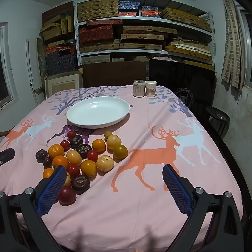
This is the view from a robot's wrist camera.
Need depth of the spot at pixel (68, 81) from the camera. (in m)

The camera is 1.420 meters from the spot at pixel (68, 81).

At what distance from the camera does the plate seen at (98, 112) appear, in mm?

495 millimeters or so.

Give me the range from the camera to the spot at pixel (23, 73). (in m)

It's 1.020 meters away.

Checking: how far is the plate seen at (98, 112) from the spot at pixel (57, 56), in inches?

Around 62.9 inches.

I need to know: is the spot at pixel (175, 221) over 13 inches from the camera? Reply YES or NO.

NO

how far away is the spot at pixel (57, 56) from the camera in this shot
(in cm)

Estimated at 135.6 centimeters.

